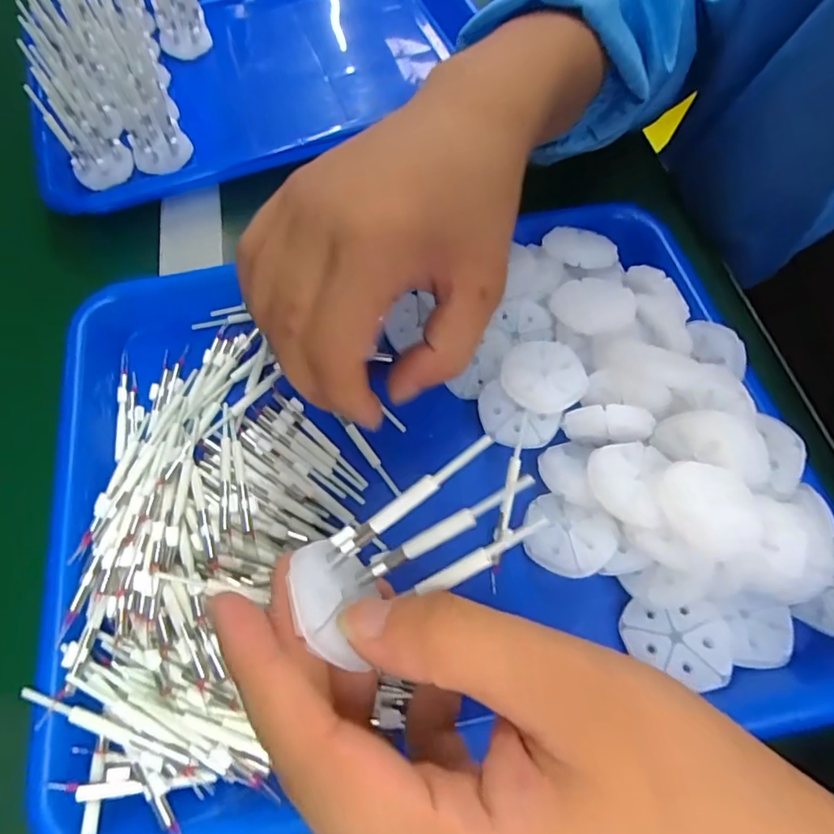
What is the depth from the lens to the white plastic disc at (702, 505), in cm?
21.4
